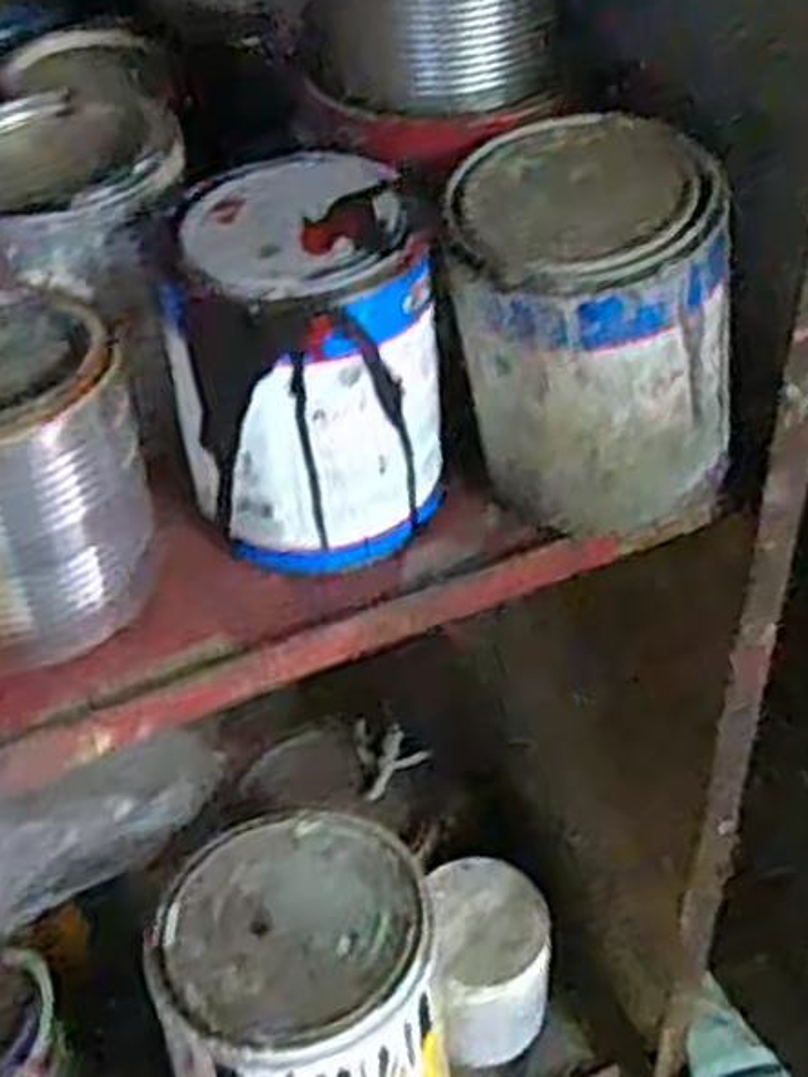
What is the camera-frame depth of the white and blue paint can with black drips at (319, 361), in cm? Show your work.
Edges: (286, 154), (324, 573)
Physical span parallel to the image plane ~ 16.8 cm
Span in pixels = sqrt((324 - 286)**2 + (573 - 154)**2) = 421 px
Focal length ~ 1290 px
Distance = focal length * physical span / span in pixels = 1290 * 16.8 / 421 = 51.5 cm
